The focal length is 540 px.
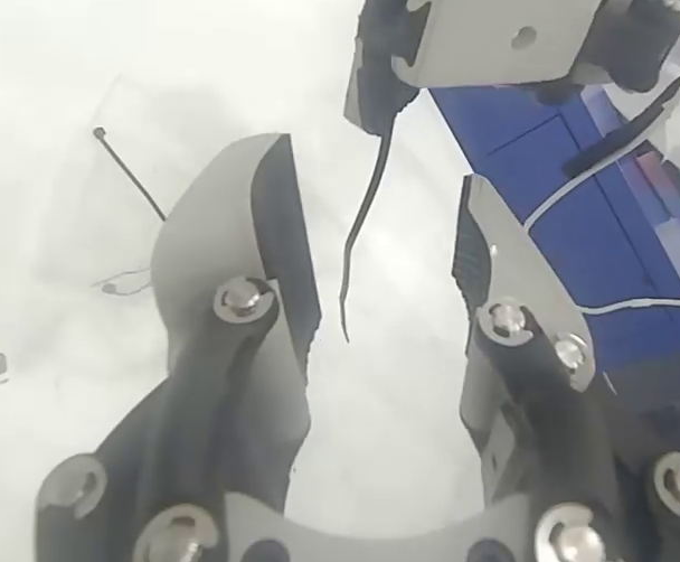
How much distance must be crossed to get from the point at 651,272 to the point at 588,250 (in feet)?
0.249

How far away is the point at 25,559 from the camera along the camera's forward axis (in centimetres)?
20.7

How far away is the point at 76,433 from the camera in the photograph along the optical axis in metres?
0.233

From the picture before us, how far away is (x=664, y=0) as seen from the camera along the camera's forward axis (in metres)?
0.113

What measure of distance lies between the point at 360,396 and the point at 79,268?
0.603 ft

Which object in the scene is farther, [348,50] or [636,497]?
[348,50]

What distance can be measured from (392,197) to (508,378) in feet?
1.318

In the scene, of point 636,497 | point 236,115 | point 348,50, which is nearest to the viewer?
point 636,497

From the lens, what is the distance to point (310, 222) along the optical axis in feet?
1.253

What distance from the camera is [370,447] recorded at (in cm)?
34.5

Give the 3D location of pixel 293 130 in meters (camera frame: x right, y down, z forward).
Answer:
(-0.036, -0.116, 0.408)

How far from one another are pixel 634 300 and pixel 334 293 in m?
0.432

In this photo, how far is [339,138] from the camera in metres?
0.448

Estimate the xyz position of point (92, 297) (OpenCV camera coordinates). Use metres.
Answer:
(-0.112, 0.007, 0.255)

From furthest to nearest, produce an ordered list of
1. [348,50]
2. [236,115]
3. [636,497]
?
[348,50] → [236,115] → [636,497]

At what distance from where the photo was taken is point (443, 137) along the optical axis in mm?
603

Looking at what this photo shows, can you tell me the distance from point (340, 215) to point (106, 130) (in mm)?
178

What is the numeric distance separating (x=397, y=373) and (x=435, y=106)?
0.367m

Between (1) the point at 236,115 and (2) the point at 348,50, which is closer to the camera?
(1) the point at 236,115

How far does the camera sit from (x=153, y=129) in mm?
312

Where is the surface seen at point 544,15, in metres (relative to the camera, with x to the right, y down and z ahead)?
(0.042, -0.055, 0.102)

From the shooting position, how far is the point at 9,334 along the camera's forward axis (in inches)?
8.91
